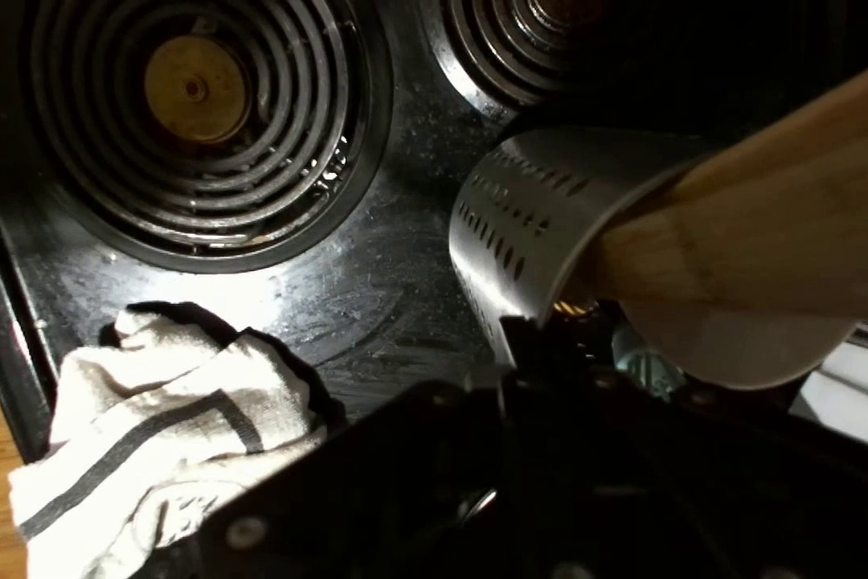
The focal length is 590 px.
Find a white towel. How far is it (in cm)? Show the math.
Position in the image: (184, 420)
Endpoints: (15, 523), (268, 344)
Size in pixels = √((268 - 15)² + (523 - 344)²) = 310 px
True size ≈ 18.9 cm
Distance = focal length · true size / size in pixels = 590 · 18.9 / 310 = 36.0 cm
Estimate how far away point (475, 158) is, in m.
0.381
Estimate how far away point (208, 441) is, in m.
0.353
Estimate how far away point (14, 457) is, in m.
1.406
